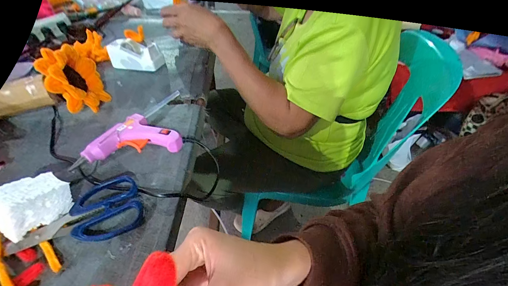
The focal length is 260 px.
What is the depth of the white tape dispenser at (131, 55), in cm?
51.4
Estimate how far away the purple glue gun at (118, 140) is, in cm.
38.1
